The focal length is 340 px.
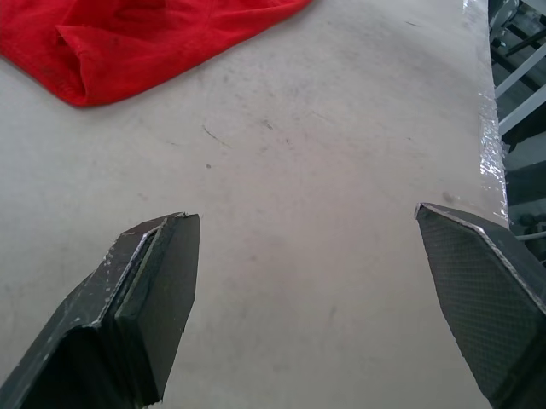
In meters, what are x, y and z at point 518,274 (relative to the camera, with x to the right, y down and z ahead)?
(0.045, 0.013, 0.061)

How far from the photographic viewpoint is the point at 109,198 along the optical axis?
0.145m

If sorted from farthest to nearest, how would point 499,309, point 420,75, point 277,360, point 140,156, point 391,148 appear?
point 420,75 → point 391,148 → point 140,156 → point 277,360 → point 499,309

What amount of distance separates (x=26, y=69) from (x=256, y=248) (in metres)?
0.149

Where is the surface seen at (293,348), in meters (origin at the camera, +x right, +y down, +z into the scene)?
(0.008, 0.056, 0.130)

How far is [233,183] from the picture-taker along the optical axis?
0.170 metres

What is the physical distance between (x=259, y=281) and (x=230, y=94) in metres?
0.126

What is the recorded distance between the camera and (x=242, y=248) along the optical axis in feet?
0.488

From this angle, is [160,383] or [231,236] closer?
[160,383]

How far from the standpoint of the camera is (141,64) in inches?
7.54

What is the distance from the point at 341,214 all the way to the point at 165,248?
12.2 cm

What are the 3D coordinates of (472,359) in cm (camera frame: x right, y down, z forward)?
(4.3, 3.4, 7.2)

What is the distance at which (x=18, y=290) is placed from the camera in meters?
0.115

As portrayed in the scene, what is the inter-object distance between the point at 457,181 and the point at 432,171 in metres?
0.022

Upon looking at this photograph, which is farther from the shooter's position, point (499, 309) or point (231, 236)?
point (231, 236)

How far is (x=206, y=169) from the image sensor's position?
0.170 meters

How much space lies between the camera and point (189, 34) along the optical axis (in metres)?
0.225

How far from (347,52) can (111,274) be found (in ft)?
0.952

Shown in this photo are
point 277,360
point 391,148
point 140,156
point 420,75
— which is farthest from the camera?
point 420,75

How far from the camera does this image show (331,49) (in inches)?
11.37

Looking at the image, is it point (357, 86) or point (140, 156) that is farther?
point (357, 86)

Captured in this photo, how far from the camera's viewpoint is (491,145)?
281 millimetres
